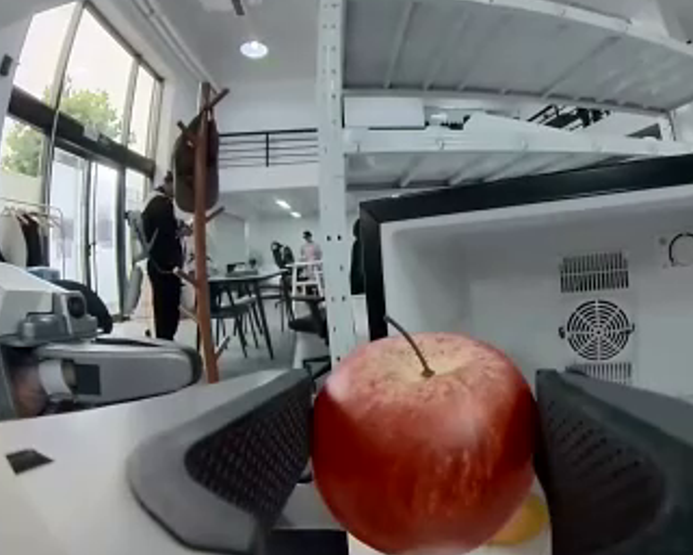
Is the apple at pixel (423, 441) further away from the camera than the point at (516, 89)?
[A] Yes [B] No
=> B
